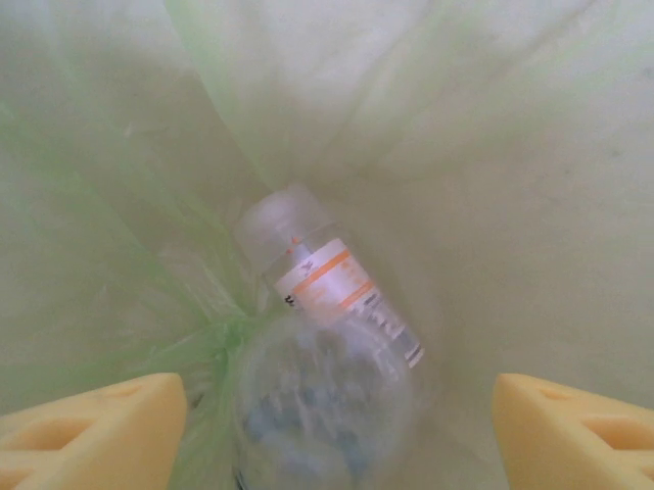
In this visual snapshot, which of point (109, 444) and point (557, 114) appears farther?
point (557, 114)

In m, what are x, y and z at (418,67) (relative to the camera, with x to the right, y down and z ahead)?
(0.063, -0.130, 0.292)

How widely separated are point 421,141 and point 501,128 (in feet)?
0.22

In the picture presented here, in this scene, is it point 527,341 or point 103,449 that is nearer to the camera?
point 103,449

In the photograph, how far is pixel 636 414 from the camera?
0.231ft

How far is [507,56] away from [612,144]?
0.11 meters

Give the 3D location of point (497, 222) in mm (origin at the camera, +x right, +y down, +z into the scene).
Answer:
(126, -18, 304)

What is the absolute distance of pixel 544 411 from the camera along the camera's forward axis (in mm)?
72

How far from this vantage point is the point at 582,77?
305 mm

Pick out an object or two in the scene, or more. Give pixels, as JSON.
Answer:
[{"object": "blurred clear bottle", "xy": [318, 407]}, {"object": "orange-and-white-label bottle", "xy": [332, 287]}]

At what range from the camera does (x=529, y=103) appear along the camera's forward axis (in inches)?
12.01

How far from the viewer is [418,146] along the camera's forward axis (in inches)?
11.42

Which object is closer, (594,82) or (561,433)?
(561,433)

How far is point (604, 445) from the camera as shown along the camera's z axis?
0.06 m

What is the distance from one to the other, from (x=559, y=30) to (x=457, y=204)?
6.06 inches

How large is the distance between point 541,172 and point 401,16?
157 mm

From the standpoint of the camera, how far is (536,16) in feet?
0.99

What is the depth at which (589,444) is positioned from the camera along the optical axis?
61 mm
